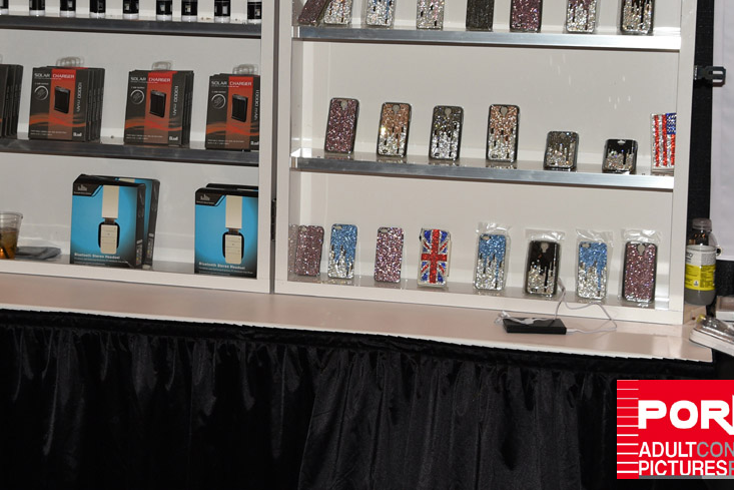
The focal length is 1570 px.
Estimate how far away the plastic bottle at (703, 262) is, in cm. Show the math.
Endpoints: (705, 218), (698, 305)
Real size ≈ 19.8 cm
Size in the image = √((705 − 698)² + (305 − 218)²) = 87 px
Depth = focal length × real size ÷ size in the image = 1570 × 19.8 ÷ 87 = 357.3 cm
